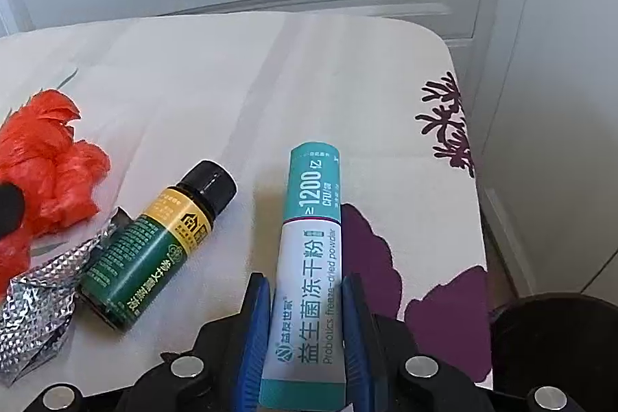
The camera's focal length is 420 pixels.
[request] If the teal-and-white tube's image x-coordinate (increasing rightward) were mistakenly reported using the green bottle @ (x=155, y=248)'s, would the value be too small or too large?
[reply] Too small
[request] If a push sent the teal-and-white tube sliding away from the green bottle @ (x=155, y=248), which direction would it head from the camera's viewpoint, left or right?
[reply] Right
